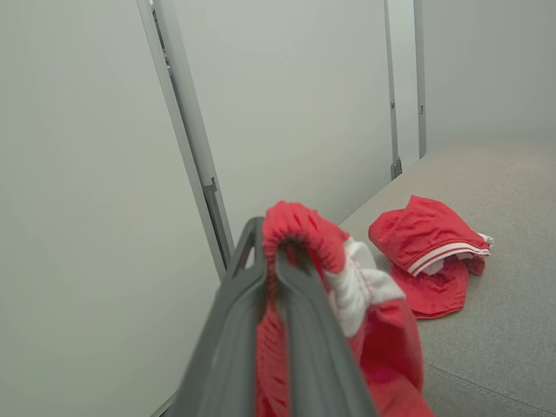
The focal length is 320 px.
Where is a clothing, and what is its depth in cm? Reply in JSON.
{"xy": [433, 247], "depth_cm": 45.2}
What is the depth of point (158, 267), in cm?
67.9
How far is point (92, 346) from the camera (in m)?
0.590
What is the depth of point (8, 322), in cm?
48.6
